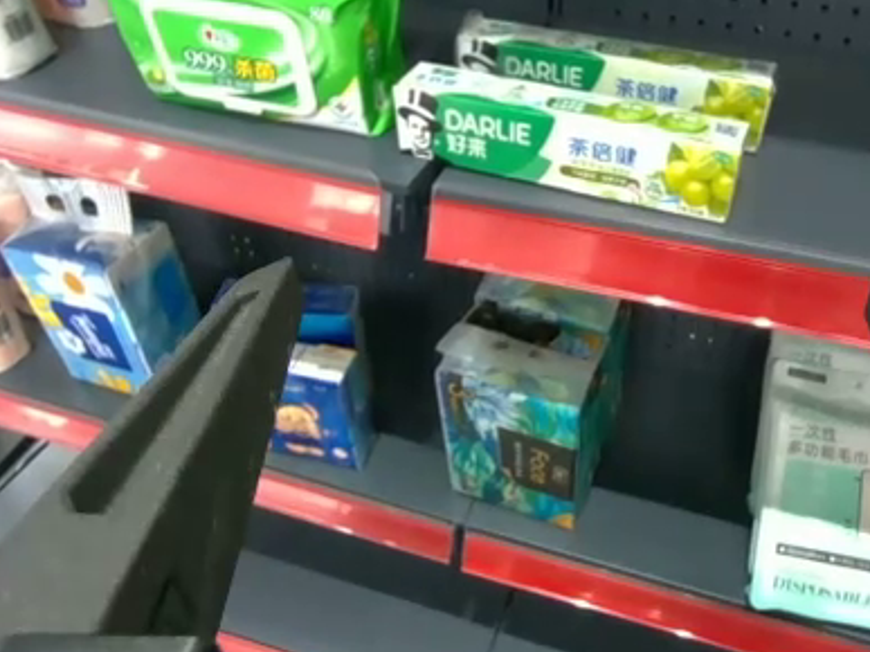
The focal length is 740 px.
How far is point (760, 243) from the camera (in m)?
0.416
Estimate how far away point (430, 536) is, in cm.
70.7
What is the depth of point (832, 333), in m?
0.415
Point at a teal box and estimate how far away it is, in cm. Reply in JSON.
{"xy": [102, 279], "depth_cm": 67.7}
